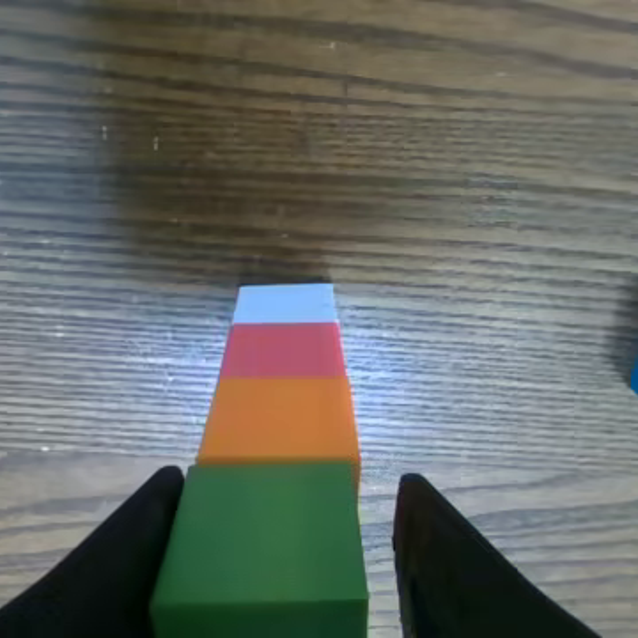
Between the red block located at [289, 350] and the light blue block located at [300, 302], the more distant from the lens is the light blue block.
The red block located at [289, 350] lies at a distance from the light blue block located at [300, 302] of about 1.1 in.
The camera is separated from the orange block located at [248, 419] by 3.9 in.
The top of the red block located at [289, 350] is 1.9 in above the work surface.
